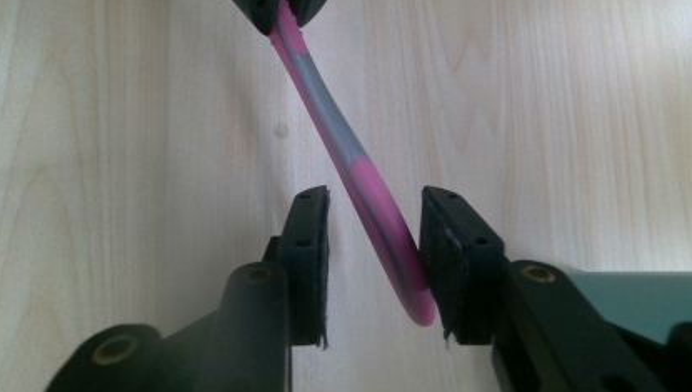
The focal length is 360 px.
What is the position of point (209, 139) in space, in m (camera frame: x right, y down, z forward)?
(-0.052, -0.022, 0.138)

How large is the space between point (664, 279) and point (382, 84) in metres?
0.13

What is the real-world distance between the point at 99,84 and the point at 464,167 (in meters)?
0.16

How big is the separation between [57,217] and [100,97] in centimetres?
4.4

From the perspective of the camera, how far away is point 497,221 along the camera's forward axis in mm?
179

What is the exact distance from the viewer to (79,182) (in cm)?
12.2

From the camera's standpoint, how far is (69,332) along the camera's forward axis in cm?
11.7

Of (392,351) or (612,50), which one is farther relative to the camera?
(612,50)

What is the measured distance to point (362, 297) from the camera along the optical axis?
152 mm

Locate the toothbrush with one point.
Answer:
(330, 130)

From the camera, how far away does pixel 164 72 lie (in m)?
0.14

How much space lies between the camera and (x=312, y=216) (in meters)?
0.09

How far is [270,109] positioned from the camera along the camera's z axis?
14.7cm

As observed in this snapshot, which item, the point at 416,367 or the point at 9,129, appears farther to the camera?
the point at 416,367

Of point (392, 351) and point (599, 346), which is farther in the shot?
point (392, 351)

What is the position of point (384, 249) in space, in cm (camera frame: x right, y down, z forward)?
(0.9, 1.2, 8.3)

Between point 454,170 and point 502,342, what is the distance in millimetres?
112

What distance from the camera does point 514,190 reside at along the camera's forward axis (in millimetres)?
184
